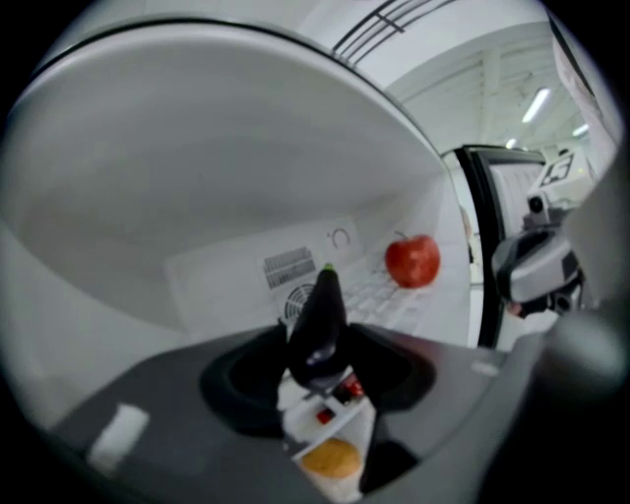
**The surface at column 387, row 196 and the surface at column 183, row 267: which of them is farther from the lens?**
surface at column 387, row 196

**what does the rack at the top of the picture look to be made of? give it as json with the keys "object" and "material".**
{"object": "rack", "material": "metal wire"}

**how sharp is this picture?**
it's a bit soft and blurry, especially toward the edges.

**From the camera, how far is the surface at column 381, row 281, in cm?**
26

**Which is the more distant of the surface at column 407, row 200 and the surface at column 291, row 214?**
surface at column 407, row 200

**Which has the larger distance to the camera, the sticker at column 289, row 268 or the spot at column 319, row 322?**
sticker

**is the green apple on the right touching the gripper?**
the apple is actually red, and it's not touching the gripper.

